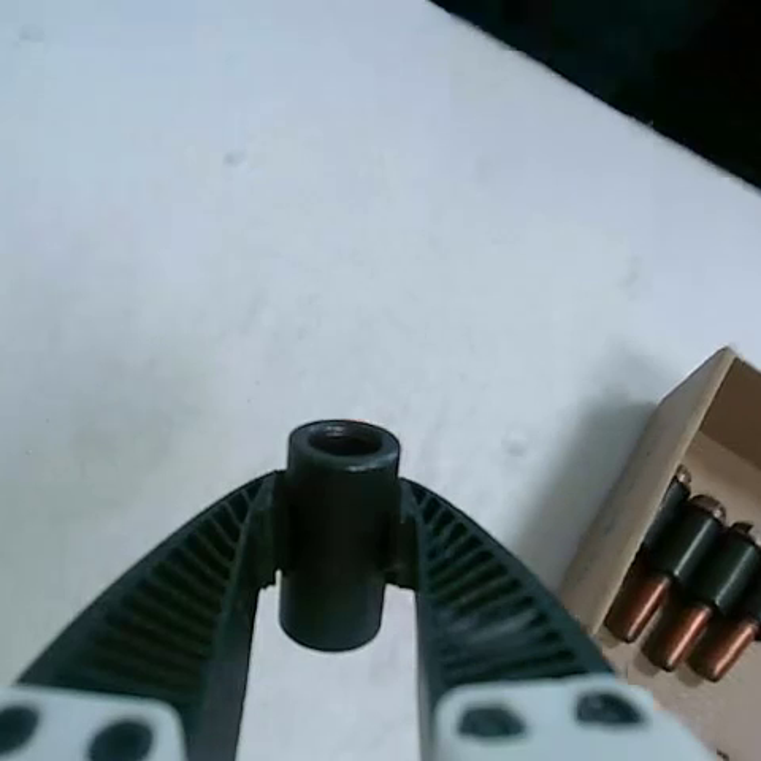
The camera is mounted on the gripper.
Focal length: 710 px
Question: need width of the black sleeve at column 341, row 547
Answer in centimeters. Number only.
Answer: 2.0

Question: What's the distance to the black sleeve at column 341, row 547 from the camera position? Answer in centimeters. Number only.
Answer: 12.6

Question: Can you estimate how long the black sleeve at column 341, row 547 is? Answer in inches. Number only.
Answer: 1.7

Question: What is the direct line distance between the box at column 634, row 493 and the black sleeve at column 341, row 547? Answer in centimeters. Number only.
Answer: 19.7

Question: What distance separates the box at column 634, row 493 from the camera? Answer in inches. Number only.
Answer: 11.3

